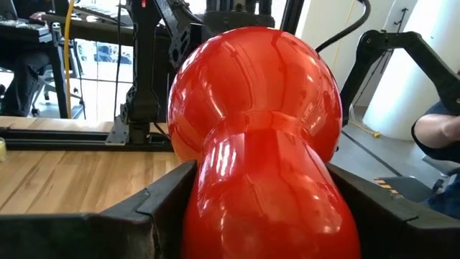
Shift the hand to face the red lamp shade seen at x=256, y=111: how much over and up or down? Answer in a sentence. To point right at the red lamp shade, I need to shift 0 inches right and 1 inch up.
